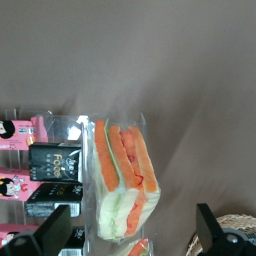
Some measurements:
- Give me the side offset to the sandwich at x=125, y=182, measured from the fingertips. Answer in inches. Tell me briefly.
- Estimate: 0.3 inches left.
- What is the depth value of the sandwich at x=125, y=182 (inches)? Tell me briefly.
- Roughly 6.5 inches from the viewpoint.
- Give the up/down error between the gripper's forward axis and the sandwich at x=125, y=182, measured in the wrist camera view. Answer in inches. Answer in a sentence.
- Jog 0.5 inches up.
